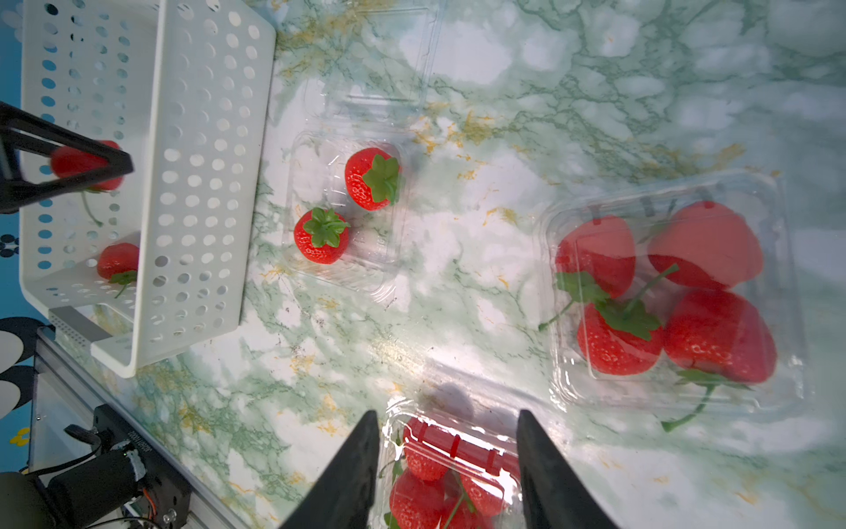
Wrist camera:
Euclidean distance to the white perforated plastic basket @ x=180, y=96 from fingertips ... 25.3 cm.
gripper translation to the container @ x=685, y=219 ... Right: 11.5 cm, up: 4.1 cm, forward: 7.1 cm.
